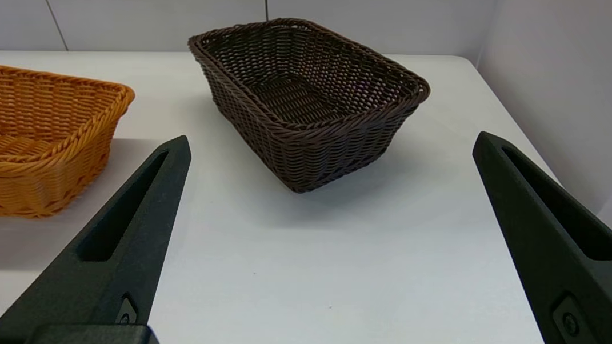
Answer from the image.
Q: What's the difference between how far pixel 523,144 is and how far pixel 274,310 is from the camera in centimeters? Roughly is fine.
A: 17 cm
Q: I'd like the distance from the camera to pixel 90,28. Answer in centimeters. Roughly is fine.
A: 65 cm
Q: Tell me the distance between pixel 223,220 and pixel 547,268. Answer in centimeters. Roughly is fine.
A: 30 cm
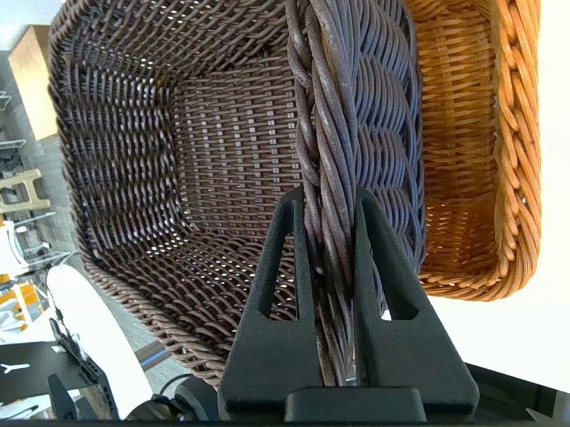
Q: What's the difference between how far pixel 19,190 is and how far pixel 53,325 is from the camera in centimeters? Roughly is fine.
A: 300 cm
Q: I'd like the distance from the camera to pixel 512,323. Answer in centimeters. Roughly is fine.
A: 27 cm
Q: Tell me the distance between pixel 512,323 and pixel 95,371. Answer in centimeters. Roughly is fine.
A: 120 cm
